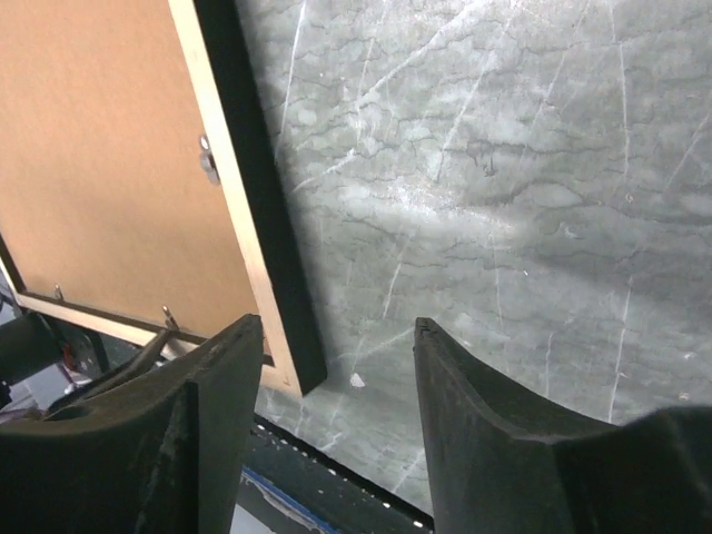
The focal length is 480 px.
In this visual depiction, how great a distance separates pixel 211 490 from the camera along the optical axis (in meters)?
0.10

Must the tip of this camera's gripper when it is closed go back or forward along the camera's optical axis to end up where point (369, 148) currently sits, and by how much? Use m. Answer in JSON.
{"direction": "forward", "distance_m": 0.039}

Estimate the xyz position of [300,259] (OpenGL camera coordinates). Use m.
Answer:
(-0.027, 0.004, -0.241)

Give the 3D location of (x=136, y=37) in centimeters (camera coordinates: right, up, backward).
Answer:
(-11.1, 11.6, -24.2)

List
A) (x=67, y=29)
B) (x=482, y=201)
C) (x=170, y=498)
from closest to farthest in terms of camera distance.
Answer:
(x=170, y=498), (x=482, y=201), (x=67, y=29)

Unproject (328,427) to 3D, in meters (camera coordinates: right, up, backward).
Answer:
(-0.016, -0.096, -0.287)

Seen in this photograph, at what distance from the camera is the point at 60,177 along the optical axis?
1.198 feet

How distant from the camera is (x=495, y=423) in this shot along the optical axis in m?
0.07

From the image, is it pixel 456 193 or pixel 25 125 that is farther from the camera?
pixel 25 125

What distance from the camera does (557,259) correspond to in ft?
0.53

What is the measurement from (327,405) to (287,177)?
0.13m

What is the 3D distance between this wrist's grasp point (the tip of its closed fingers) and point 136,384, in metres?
0.07

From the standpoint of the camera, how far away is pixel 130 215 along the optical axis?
12.49 inches

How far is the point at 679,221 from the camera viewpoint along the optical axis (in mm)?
135

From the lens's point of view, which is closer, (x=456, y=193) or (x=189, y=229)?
(x=456, y=193)

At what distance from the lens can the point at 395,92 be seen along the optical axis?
172mm

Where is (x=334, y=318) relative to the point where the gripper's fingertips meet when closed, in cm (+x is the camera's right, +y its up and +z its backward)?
(-0.5, -0.8, -9.4)

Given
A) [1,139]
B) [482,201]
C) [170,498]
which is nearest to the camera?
[170,498]

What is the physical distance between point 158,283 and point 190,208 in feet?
0.28

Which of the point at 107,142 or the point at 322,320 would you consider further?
the point at 107,142

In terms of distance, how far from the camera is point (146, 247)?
321 mm

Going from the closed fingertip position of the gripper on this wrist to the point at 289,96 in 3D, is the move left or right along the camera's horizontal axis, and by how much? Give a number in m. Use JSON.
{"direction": "left", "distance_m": 0.022}

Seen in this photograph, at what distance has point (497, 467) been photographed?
5.9 centimetres

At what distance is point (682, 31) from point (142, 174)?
10.57 inches

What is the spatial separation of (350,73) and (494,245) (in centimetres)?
8.3

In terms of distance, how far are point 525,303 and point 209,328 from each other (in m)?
0.21

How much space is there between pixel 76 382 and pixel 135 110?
0.43 m
